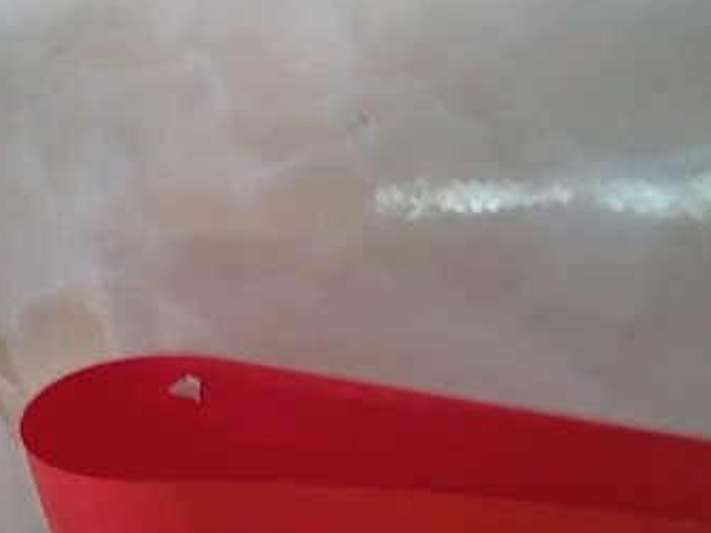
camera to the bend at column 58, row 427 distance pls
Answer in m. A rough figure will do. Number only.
0.10
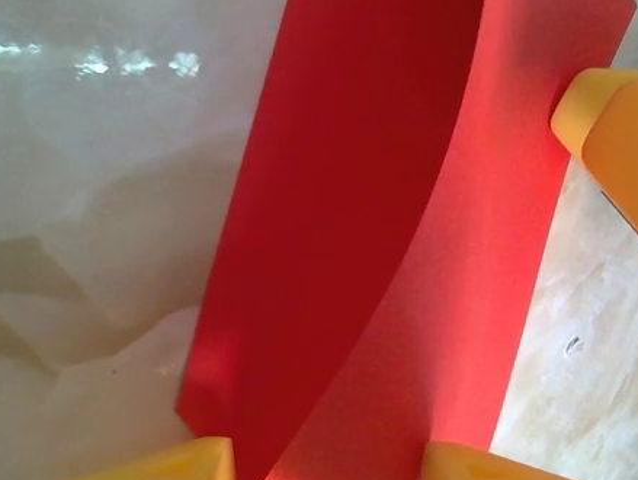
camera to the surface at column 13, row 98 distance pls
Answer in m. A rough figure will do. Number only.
0.06
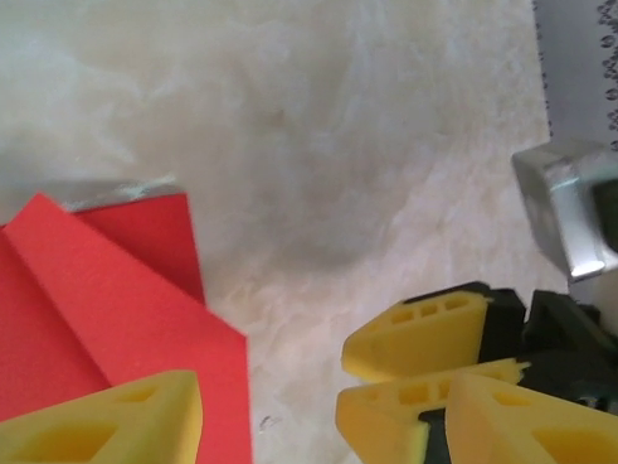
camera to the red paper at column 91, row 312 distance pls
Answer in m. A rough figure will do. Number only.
0.18
